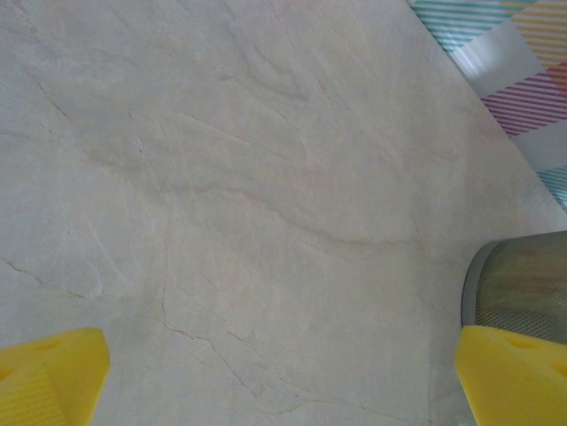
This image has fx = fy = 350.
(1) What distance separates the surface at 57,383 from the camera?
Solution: approx. 73 mm
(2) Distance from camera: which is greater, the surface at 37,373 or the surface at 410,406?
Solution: the surface at 410,406
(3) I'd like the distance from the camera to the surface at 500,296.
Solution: approx. 375 mm
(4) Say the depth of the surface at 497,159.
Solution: approx. 501 mm
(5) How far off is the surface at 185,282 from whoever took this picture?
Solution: approx. 254 mm
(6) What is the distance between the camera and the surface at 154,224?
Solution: approx. 249 mm
